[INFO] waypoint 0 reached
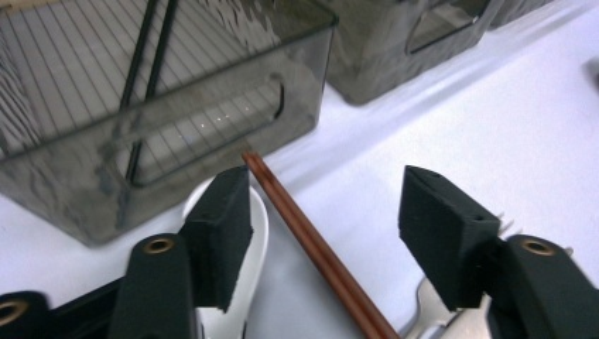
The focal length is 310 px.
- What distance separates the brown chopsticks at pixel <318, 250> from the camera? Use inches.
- 6 inches.
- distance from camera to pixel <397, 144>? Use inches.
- 8 inches.
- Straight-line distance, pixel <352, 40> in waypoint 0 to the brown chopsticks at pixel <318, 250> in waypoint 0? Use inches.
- 5 inches.
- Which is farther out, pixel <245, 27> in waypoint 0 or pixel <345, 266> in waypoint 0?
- Pixel <245, 27> in waypoint 0.
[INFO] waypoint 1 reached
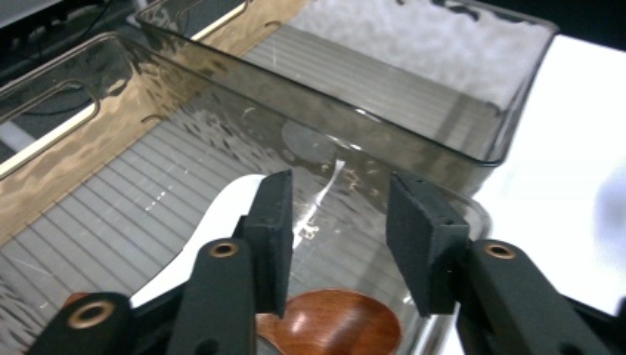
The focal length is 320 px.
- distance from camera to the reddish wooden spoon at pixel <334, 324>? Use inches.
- 6 inches.
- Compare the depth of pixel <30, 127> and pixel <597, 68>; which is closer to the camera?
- Pixel <30, 127>.
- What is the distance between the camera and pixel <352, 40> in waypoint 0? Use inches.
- 7 inches.
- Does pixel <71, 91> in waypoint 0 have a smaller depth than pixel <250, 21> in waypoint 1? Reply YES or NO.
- YES.
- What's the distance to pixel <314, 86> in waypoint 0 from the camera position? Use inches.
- 7 inches.
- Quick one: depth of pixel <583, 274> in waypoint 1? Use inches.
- 8 inches.
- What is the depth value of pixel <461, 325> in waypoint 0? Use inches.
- 6 inches.
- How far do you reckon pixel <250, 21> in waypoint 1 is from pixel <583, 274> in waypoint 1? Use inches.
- 14 inches.
